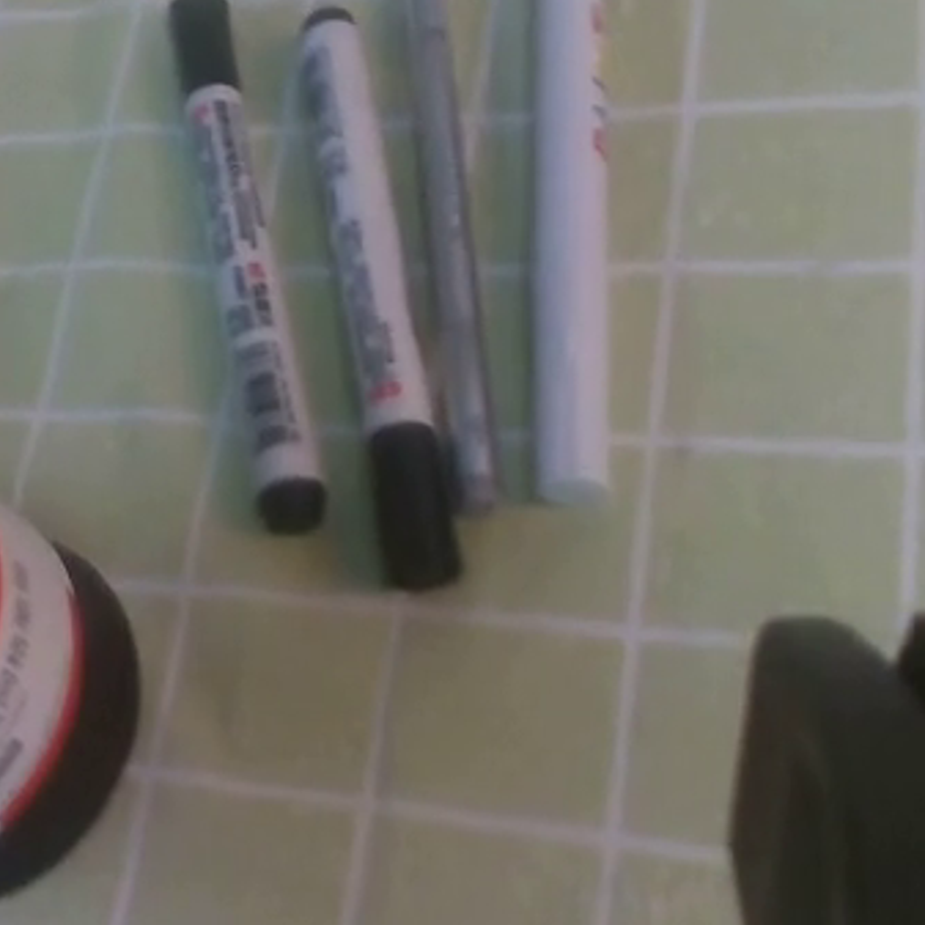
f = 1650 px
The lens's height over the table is 306 millimeters.
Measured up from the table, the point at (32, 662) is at 45 millimeters.
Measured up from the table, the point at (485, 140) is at 0 millimeters.
